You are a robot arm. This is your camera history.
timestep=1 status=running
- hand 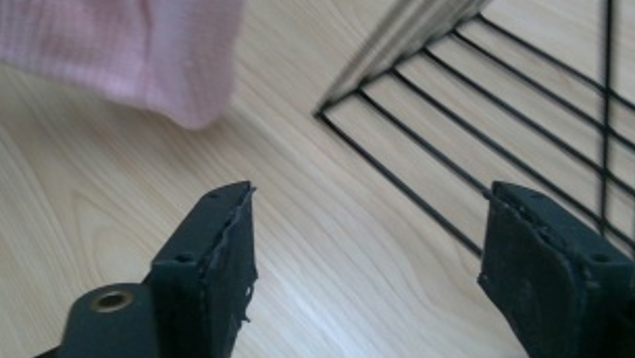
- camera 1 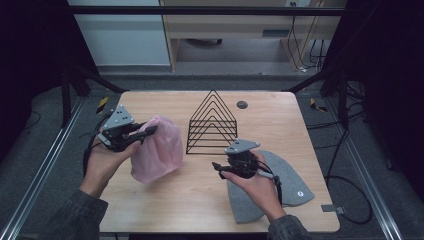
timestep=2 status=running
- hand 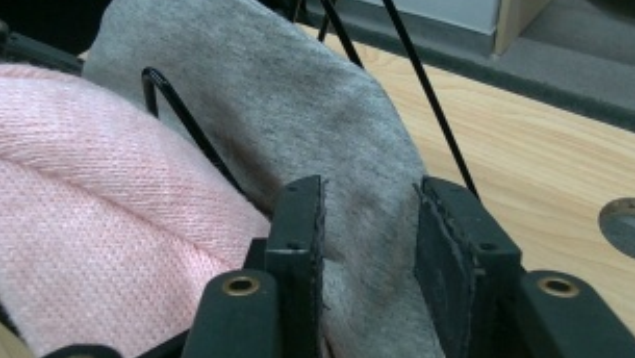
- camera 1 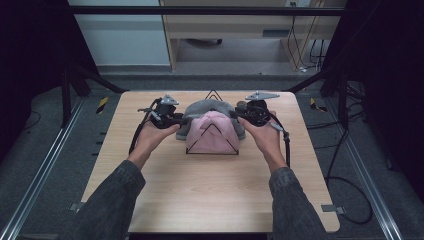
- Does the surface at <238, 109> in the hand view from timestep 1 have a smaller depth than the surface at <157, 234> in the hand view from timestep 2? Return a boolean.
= False
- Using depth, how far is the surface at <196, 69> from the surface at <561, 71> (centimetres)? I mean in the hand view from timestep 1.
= 24.0
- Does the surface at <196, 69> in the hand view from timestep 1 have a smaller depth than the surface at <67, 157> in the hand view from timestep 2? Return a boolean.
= False
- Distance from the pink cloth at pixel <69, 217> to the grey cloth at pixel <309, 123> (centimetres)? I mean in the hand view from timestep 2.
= 6.0
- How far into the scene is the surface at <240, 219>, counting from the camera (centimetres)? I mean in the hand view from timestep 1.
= 9.1
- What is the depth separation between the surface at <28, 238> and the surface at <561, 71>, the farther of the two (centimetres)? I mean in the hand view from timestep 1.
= 7.1
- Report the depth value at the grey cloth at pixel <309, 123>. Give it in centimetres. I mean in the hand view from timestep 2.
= 12.0
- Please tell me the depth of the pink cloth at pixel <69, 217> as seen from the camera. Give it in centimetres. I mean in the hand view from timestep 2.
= 9.6
